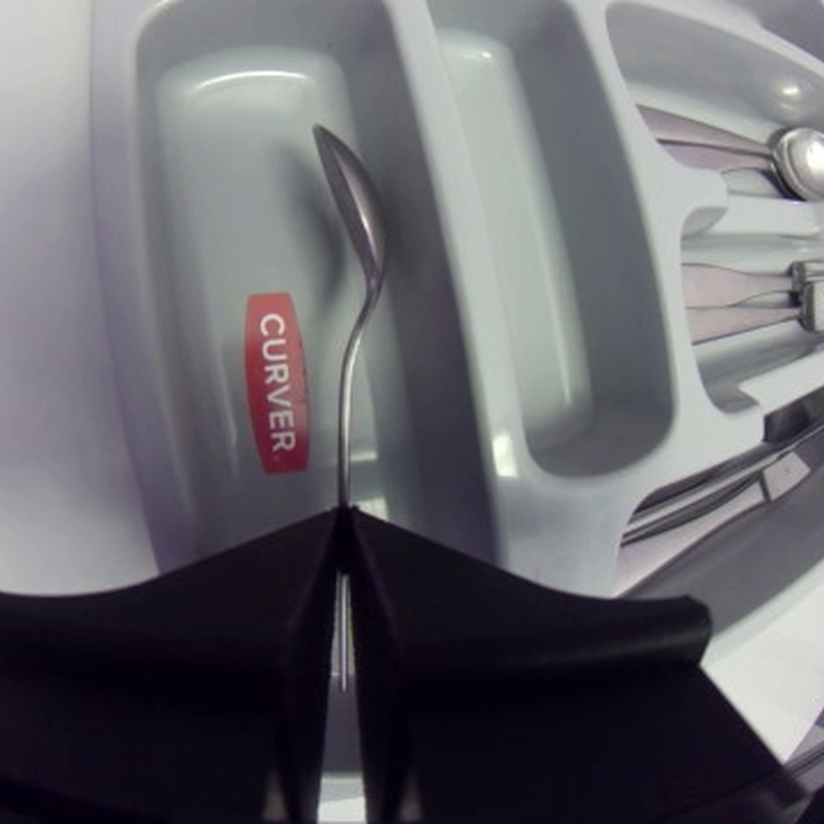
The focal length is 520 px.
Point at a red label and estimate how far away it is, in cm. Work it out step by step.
Position in the image: (275, 381)
Edges: (276, 294), (276, 472)
Size in the image = 472 - 294 = 178 px
Actual size ≈ 4.4 cm
Depth = focal length * actual size / size in the image = 520 * 4.4 / 178 = 12.9 cm
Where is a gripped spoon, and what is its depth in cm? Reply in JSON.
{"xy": [367, 225], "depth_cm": 11.0}
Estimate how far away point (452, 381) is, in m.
0.10
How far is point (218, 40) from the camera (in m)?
0.11
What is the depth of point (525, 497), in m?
0.10
